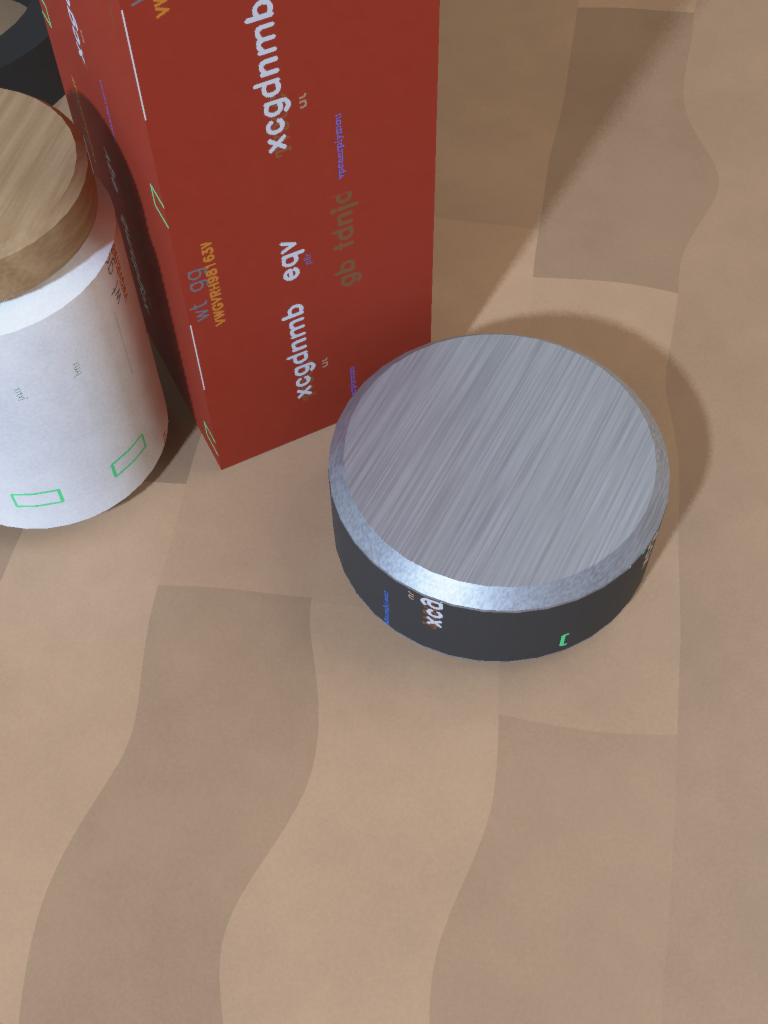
The estimated depth of the spot at <639, 614> from the camera is thirty-one centimetres.
The can at <496, 495> sits twenty-nine centimetres from the camera.
The estimated depth of the spot at <147, 688> from the camera is thirty centimetres.
The z-distance from the camera to the spot at <407, 214> is thirty centimetres.
